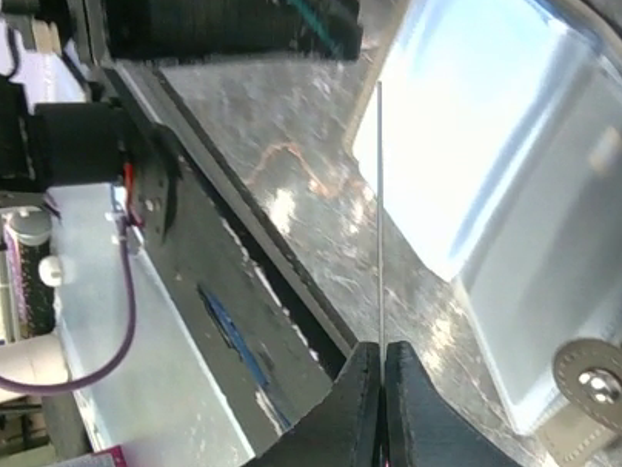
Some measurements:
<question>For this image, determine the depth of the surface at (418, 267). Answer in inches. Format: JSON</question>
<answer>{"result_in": 10.1}</answer>
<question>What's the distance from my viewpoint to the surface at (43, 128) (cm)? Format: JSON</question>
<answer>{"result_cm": 50.1}</answer>
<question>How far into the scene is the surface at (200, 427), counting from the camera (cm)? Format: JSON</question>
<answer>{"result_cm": 50.5}</answer>
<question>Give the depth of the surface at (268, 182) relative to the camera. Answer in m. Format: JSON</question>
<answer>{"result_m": 0.361}</answer>
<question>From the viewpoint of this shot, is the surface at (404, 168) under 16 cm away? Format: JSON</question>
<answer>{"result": false}</answer>
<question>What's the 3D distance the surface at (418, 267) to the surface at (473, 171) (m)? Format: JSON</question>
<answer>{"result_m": 0.054}</answer>
